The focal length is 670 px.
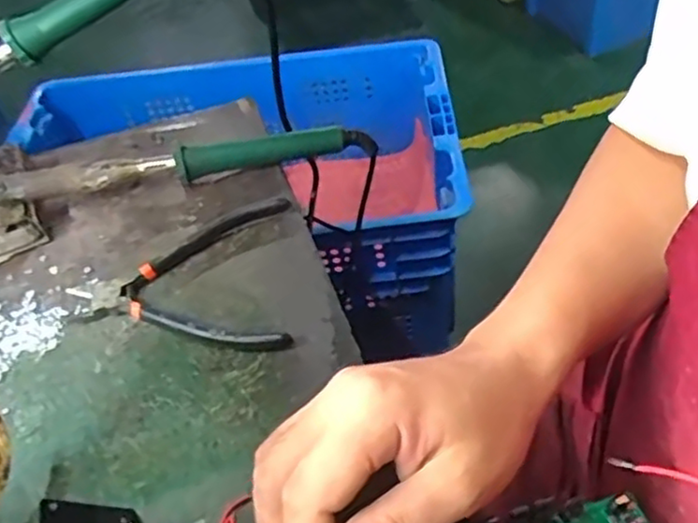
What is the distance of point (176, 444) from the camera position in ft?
1.216

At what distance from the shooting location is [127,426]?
1.260 ft

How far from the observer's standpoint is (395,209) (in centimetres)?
104.9

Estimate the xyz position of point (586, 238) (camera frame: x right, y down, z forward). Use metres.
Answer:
(0.136, -0.013, 0.372)

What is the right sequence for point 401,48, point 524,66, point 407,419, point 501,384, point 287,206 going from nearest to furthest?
point 407,419 < point 501,384 < point 287,206 < point 401,48 < point 524,66

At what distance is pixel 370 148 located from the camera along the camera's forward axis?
56.1cm

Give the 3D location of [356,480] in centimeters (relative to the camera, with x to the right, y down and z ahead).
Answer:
(0.3, 8.4, 25.9)

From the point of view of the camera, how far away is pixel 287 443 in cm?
28.3

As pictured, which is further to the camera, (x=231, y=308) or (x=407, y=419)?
(x=231, y=308)

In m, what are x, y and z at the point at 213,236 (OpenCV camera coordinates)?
(-0.093, -0.018, 0.482)

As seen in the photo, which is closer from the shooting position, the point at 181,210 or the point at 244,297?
the point at 244,297

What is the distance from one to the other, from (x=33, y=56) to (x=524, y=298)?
0.366 metres

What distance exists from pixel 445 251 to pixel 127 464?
49.9 centimetres

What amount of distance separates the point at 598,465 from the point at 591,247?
15.3 cm

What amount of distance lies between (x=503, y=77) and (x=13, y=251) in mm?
1888

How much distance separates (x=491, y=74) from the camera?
2.138 metres

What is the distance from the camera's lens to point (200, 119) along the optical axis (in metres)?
0.600

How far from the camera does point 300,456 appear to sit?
0.892 feet

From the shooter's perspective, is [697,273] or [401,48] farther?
[401,48]

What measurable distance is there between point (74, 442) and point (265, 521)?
0.152 meters

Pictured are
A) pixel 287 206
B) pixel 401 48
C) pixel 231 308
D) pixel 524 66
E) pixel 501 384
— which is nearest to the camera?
pixel 501 384

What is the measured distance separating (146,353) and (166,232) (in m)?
0.105

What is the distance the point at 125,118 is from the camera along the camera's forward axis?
3.628 feet
